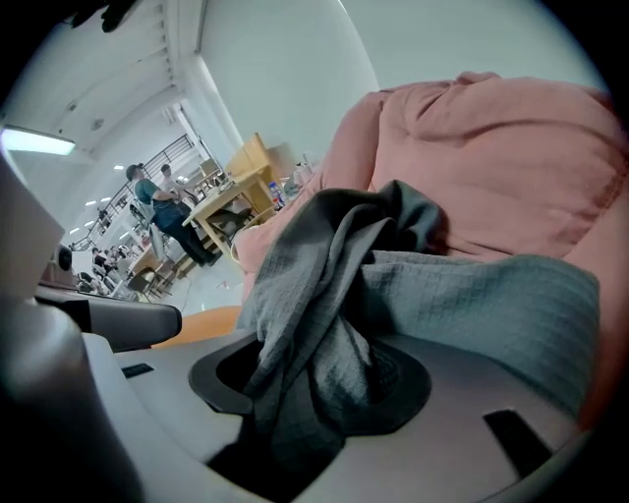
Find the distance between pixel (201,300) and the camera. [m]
1.38 meters
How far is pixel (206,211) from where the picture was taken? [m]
0.92 meters
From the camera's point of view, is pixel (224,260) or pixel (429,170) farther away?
Pixel (224,260)
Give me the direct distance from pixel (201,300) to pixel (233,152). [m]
1.79 meters
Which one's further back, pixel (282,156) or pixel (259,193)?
Pixel (259,193)
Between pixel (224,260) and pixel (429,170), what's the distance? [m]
2.09 meters
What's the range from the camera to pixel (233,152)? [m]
1.52 meters
